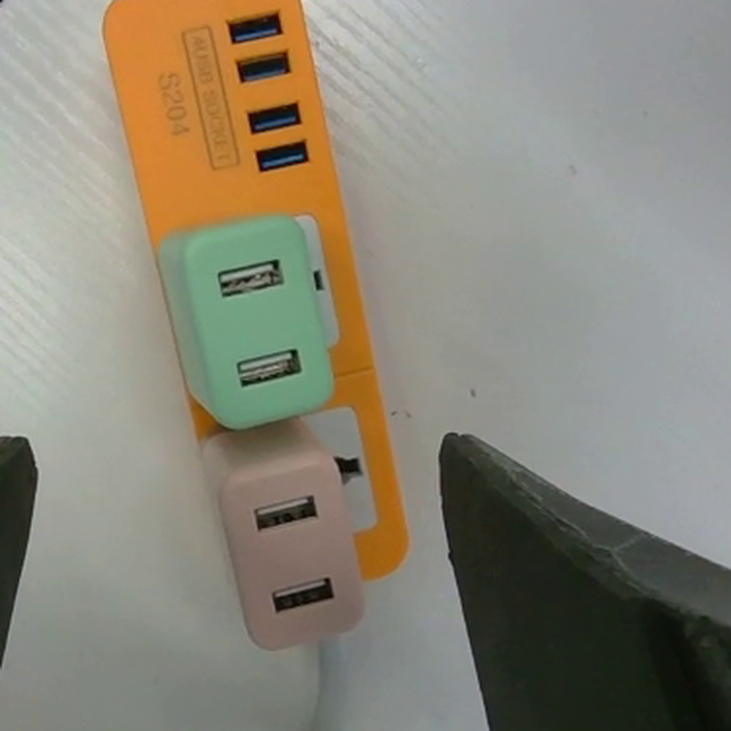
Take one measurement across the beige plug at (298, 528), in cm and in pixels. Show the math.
True size ≈ 2.6 cm
Edges: (228, 547), (350, 515)
Size in the image = √((350 - 228)² + (547 - 515)²) = 126 px
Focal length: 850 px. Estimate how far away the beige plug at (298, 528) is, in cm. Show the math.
Distance from the camera = focal length · true size / size in the image = 850 · 2.6 / 126 = 17.5 cm
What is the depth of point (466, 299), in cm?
24.6
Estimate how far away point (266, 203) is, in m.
0.207
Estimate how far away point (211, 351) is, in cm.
16.3
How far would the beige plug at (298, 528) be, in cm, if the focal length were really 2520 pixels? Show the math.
Distance from the camera = focal length · true size / size in the image = 2520 · 2.6 / 126 = 52.0 cm
